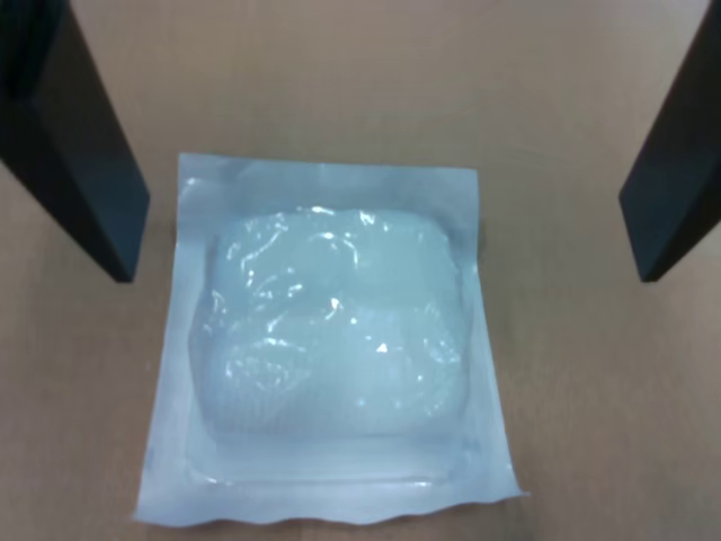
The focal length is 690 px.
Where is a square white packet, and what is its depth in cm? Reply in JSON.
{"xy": [329, 391], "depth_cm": 12.0}
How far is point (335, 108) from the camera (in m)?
0.196
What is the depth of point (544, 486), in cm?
14.3
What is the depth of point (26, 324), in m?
0.151
